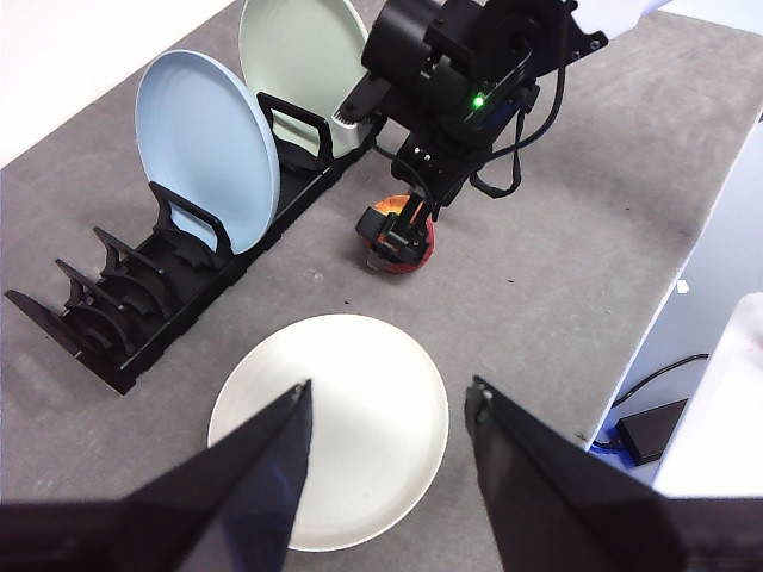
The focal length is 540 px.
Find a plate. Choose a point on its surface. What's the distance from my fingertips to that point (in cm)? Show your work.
Where the fingertips would meet: pixel (390, 396), depth ~ 13.3 cm
Plate: pixel (379, 402), depth ~ 48.5 cm
Forward = object depth - fingertip depth = 48.5 - 13.3 = 35.2 cm
Right of the fingertips ~ -1.0 cm
Down from the fingertips ~ 7.6 cm
Total distance = sqrt(forward**2 + right**2 + down**2) = sqrt(35.2**2 + (-1.0)**2 + 7.6**2) = 36.0 cm
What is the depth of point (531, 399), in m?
0.473
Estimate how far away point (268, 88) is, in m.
0.640
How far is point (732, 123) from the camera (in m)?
0.635
